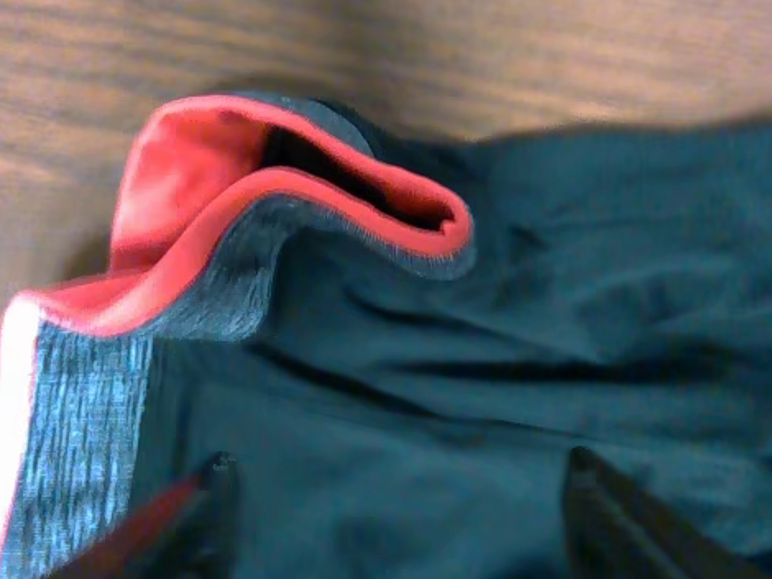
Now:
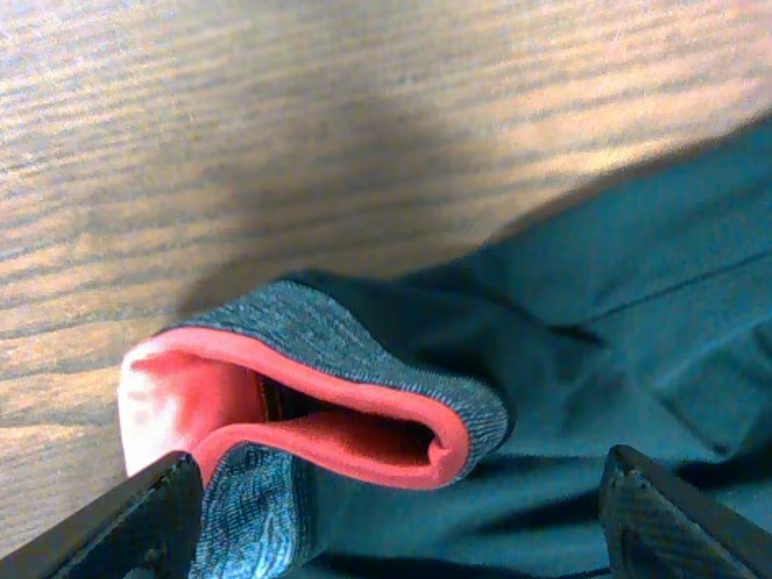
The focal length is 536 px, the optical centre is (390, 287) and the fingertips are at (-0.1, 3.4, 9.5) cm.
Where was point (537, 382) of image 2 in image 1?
[491, 257]
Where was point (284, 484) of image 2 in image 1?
[271, 260]
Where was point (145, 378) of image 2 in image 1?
[168, 135]
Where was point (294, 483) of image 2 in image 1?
[277, 263]
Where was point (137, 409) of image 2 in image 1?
[151, 162]
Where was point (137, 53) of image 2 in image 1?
out of view
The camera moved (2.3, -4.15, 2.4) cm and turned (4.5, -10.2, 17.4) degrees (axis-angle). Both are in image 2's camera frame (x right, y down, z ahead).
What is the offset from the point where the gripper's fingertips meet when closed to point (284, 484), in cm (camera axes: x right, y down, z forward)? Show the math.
Same point in image 1: (271, 260)
Lens distortion: small
With the camera's turn undone = (271, 260) rotated by (-4.5, 10.2, -17.4) degrees = (371, 324)
Parallax in y = 324 - 484 = -160 px
Pixels from centre = 324 - 287 = 37 px
Depth = (focal length * move down - pixels from centre * move ahead) / parallax = (536 * (-4.15) - 37 * 2.4) / (-160) = (-2224.4 - 88.8) / (-160) = -2313.2 / (-160) = 14.5 cm
Right of the camera = (x - centre x) * depth / focal length = (284 - 390) * 14.5 / 536 = -2.9 cm
Down from the camera = (y - centre y) * depth / focal length = (484 - 287) * 14.5 / 536 = 5.3 cm
Offset = (right, down, depth) - fingertips = (-2.9, 5.3, 14.5) - (-0.1, 3.4, 9.5) = (-2.8, 1.9, 5.0) cm
Is that point where the fingertips would close? no
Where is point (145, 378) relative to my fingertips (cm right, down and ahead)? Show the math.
Same point in image 1: (168, 135)
Lens distortion: small
With the camera's turn undone = (168, 135) rotated by (-4.5, 10.2, -17.4) degrees = (248, 240)
Parallax in y = 240 - 378 = -138 px
Pixels from centre = 240 - 287 = -47 px
Depth = (focal length * move down - pixels from centre * move ahead) / parallax = (536 * (-4.15) - (-47) * 2.4) / (-138) = (-2224.4 - (-112.8)) / (-138) = -2111.6 / (-138) = 15.3 cm
Right of the camera = (x - centre x) * depth / focal length = (145 - 390) * 15.3 / 536 = -7.0 cm
Down from the camera = (y - centre y) * depth / focal length = (378 - 287) * 15.3 / 536 = 2.6 cm
Offset = (right, down, depth) - fingertips = (-7.0, 2.6, 15.3) - (-0.1, 3.4, 9.5) = (-6.9, -0.8, 5.8) cm
Is that point where the fingertips would close? no
